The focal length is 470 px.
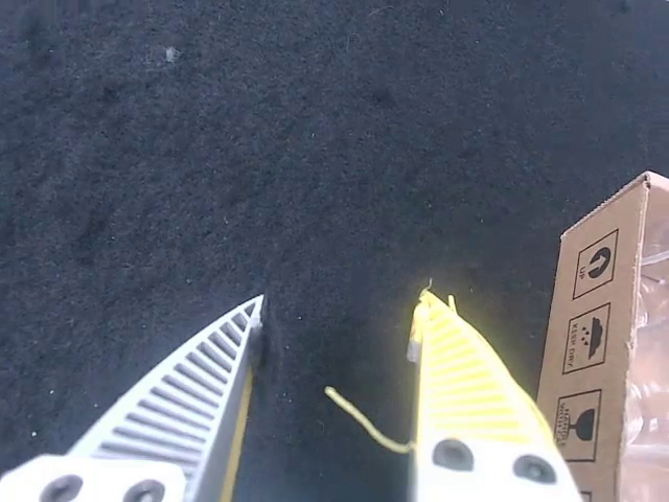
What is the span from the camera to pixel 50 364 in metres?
0.17

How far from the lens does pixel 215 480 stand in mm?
80

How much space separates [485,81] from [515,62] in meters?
0.03

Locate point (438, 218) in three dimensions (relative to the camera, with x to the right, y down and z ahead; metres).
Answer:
(0.053, -0.012, 0.219)

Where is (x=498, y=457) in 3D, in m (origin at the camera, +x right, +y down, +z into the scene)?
(0.028, 0.034, 0.077)

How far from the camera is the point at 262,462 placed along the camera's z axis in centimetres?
16.5

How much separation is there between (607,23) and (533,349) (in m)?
0.24

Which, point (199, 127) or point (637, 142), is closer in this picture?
point (199, 127)

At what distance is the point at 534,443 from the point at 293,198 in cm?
14.9

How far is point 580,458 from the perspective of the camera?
0.15 metres

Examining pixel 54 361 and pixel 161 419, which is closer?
pixel 161 419

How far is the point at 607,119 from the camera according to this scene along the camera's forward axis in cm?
26.8

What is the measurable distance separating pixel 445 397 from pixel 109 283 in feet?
0.45

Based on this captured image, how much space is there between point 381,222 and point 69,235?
0.13 m

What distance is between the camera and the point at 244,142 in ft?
0.72

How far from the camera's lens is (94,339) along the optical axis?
173mm

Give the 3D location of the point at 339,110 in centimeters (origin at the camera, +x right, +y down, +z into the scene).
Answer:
(0.8, -6.7, 23.6)

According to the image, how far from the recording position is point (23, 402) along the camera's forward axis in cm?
16.1

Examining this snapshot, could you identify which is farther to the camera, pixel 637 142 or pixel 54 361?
pixel 637 142

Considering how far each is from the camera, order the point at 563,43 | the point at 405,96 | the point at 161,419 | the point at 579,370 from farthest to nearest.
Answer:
the point at 563,43 > the point at 405,96 > the point at 579,370 > the point at 161,419

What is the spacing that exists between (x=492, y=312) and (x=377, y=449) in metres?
0.08

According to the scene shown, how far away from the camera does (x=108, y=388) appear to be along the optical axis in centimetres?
16.7

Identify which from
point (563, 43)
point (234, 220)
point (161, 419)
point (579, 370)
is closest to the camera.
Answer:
point (161, 419)
